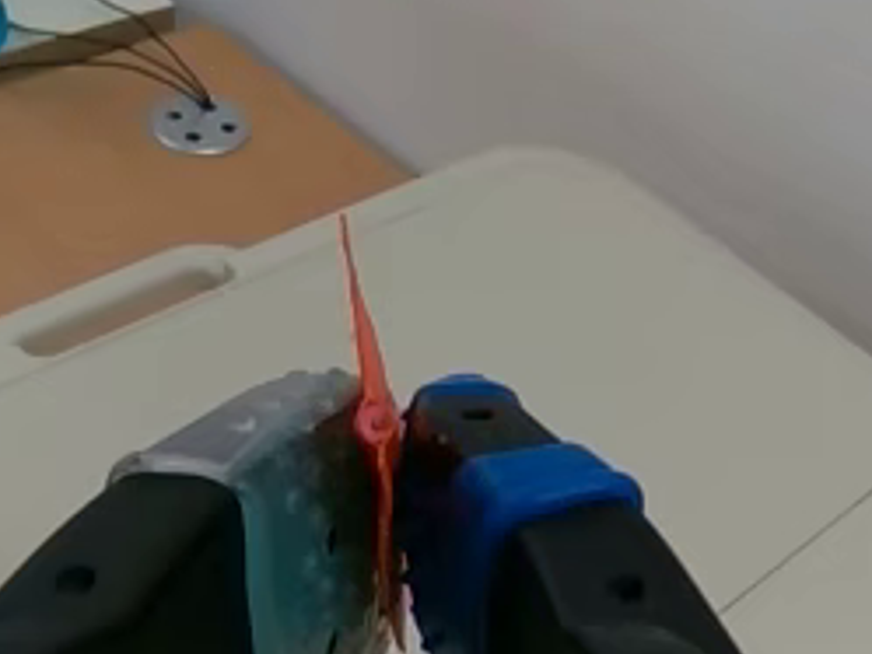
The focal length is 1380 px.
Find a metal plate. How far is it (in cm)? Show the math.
Location: (197, 131)
Endpoints: (151, 122), (249, 130)
Span in the image = sqrt((249 - 151)^2 + (130 - 122)^2) = 98 px
Real span ≈ 7.4 cm
Distance = focal length * real span / span in the image = 1380 * 7.4 / 98 = 104.2 cm
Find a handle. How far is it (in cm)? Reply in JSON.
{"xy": [103, 306], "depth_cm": 59.5}
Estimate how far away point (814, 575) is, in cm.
55.3
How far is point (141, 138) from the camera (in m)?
1.030
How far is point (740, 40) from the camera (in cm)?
79.2
